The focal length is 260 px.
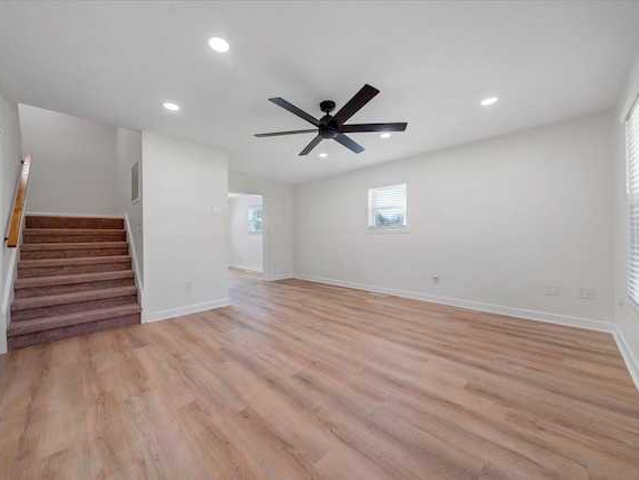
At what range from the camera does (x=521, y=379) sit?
2039 millimetres

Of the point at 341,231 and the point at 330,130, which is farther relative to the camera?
the point at 341,231

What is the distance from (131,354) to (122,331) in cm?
81

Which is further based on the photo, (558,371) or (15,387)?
(558,371)

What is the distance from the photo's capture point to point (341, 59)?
200 centimetres

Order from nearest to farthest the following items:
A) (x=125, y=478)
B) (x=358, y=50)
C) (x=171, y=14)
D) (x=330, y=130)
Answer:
1. (x=125, y=478)
2. (x=171, y=14)
3. (x=358, y=50)
4. (x=330, y=130)

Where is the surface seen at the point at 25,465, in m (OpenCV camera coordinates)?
(-1.41, 1.08, 1.20)

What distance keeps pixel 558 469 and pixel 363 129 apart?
2488mm

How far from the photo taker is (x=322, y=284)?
5877 mm

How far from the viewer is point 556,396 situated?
1.84 metres

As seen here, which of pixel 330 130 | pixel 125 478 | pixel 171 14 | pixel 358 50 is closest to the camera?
pixel 125 478

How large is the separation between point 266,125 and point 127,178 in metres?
2.95

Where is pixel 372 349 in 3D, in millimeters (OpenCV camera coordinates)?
(499, 1056, 2559)

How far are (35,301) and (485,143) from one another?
5.88 m

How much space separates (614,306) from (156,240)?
5455 mm

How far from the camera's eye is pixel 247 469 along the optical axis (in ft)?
4.01

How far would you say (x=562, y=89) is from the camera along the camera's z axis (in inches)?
99.5

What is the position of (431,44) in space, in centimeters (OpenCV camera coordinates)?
(79, -138, 189)

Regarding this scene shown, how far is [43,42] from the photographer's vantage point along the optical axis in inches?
69.9

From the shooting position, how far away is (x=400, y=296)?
4.73 m

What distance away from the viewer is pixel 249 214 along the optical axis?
786cm

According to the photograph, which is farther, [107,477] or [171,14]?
[171,14]

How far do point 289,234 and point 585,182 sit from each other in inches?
209
